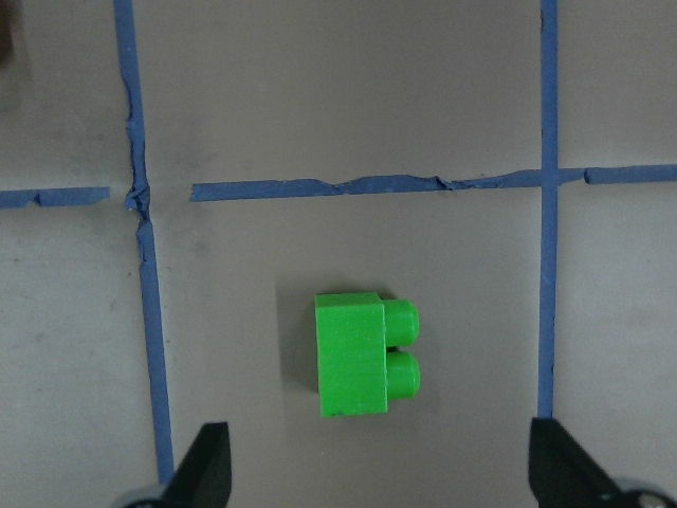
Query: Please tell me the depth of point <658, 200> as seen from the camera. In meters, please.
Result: 0.301 m, roughly.
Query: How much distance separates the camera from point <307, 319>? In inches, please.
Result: The depth is 11.7 in.
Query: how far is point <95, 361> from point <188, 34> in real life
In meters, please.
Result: I'd say 0.197 m.
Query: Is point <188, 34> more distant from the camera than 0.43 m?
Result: nope
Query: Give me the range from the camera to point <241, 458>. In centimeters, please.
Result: 30.8 cm from the camera.
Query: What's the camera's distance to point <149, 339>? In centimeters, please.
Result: I'd estimate 29.3 cm.
